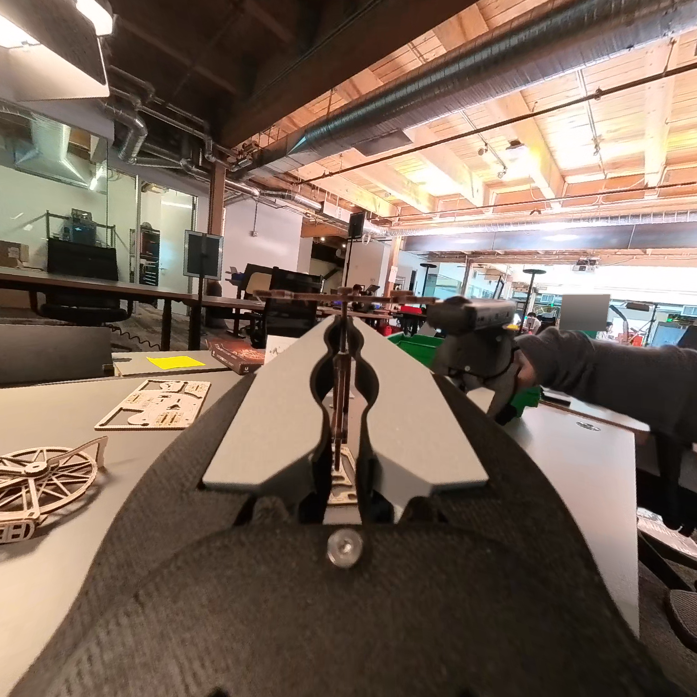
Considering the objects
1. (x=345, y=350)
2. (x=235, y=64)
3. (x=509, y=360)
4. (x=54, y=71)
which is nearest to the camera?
(x=345, y=350)

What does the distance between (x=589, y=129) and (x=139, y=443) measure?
222.45 inches

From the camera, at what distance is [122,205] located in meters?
4.96

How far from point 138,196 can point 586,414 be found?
6.54 meters

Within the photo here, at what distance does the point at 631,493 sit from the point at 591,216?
6192mm

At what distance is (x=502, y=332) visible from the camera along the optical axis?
29.4 centimetres

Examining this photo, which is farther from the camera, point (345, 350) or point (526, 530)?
point (345, 350)

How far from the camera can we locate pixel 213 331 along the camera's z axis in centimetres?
472.7

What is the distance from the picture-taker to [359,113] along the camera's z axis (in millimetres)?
2932

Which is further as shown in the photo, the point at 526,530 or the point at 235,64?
the point at 235,64

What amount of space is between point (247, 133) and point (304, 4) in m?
1.65

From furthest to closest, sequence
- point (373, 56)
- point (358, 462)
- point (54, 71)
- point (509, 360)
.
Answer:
point (373, 56) → point (54, 71) → point (358, 462) → point (509, 360)

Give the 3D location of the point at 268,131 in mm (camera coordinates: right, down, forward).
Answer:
(-1311, -3531, 4769)

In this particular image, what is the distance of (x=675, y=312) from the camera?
4.75 meters

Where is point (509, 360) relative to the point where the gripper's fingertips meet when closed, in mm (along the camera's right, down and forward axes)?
(156, 27, 132)

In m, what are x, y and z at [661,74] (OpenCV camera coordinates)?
(2.400, -2.099, 2.244)

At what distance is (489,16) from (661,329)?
496.7cm

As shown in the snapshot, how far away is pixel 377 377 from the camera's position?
95 millimetres

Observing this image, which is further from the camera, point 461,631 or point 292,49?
point 292,49

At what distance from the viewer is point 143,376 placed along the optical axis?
0.48 m

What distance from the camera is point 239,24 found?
2.98 metres

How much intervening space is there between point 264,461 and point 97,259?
11.270 feet

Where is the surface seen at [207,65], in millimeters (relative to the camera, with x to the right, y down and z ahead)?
(-1597, -3200, 3302)

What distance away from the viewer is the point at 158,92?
12.447 feet

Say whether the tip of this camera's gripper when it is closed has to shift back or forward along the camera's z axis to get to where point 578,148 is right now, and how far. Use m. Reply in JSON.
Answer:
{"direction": "forward", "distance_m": 4.081}

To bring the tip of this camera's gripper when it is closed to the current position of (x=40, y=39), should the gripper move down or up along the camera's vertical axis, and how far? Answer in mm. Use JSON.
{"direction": "up", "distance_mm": 349}

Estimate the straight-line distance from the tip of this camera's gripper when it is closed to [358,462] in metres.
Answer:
0.20
